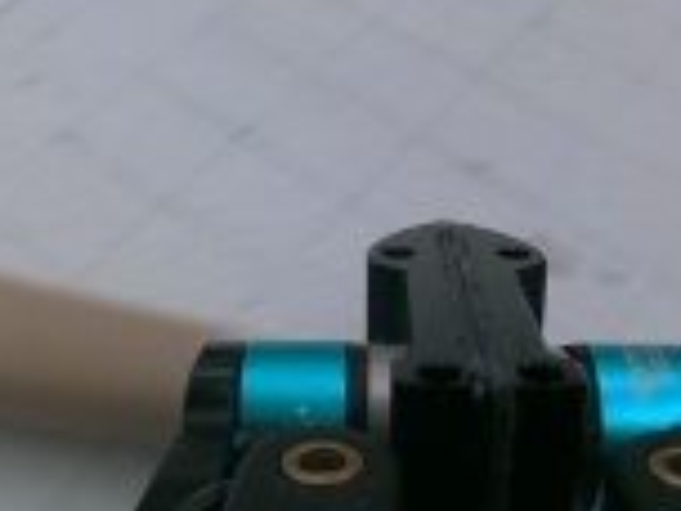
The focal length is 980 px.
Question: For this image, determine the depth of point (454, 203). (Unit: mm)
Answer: 163 millimetres

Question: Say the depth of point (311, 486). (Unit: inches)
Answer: 2.6 inches

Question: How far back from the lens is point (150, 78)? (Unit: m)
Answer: 0.177 metres

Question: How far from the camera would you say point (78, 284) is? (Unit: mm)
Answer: 150 millimetres

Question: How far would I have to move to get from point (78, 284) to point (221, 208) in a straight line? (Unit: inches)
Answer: 1.0 inches

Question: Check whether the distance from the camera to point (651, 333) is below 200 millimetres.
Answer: yes

